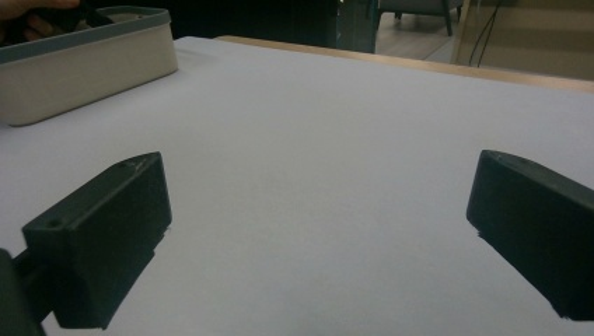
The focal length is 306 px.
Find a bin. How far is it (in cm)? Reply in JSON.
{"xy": [86, 63], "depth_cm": 38.3}
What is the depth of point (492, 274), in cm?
17.1
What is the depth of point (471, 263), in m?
0.178
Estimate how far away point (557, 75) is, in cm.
123.4
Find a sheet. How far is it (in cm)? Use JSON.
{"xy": [322, 203], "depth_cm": 23.0}
